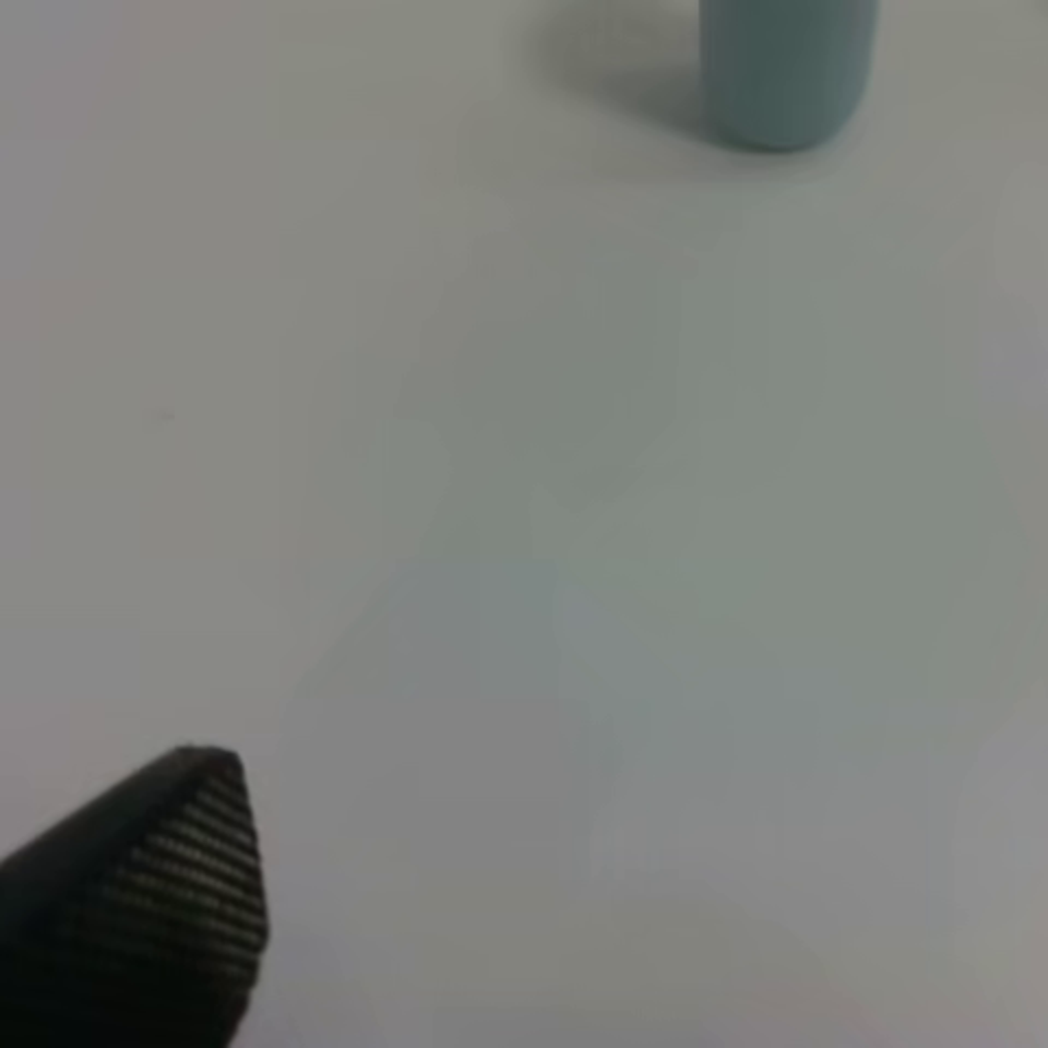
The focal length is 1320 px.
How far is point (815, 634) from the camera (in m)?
0.35
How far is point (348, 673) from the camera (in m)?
0.35
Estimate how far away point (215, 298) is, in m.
0.44
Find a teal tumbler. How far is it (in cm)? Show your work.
Position in the image: (789, 64)
Edge pixels: (704, 75), (867, 75)
Apparent size = 867 − 704 = 163 px
Physical size ≈ 5.7 cm
Depth = focal length × physical size ÷ apparent size = 1320 × 5.7 ÷ 163 = 46.2 cm
